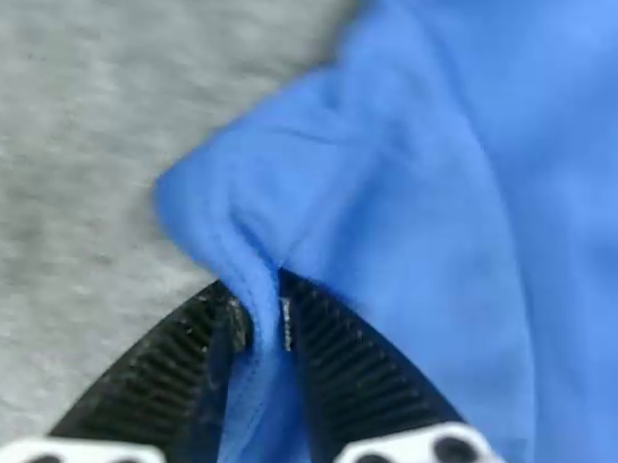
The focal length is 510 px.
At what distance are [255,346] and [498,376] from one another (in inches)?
2.49

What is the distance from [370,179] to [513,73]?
3.4 centimetres

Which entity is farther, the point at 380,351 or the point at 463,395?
the point at 463,395

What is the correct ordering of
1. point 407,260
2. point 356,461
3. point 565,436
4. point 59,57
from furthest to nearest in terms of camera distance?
point 565,436 > point 407,260 > point 59,57 > point 356,461

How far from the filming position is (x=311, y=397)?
0.094 meters

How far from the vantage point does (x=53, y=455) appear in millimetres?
75

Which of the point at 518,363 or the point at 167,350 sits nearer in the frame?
the point at 167,350

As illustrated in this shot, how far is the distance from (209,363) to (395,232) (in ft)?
0.161

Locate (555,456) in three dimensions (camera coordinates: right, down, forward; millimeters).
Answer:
(68, 62, 146)

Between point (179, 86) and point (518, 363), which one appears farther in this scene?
point (518, 363)

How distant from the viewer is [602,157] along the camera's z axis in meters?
0.110

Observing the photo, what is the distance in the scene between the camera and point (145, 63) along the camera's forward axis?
98mm

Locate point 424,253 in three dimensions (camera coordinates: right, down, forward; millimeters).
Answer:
(26, 5, 119)

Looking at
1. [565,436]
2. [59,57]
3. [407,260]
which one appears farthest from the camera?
[565,436]

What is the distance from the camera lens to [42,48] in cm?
9.6

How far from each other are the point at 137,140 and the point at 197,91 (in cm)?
1.7

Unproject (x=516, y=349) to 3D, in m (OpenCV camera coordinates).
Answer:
(0.052, 0.029, 0.132)

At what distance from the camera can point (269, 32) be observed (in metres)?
0.097

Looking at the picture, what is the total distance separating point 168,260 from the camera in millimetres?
118

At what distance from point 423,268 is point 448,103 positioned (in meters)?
0.039

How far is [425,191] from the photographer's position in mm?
112

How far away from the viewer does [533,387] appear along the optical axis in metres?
0.137
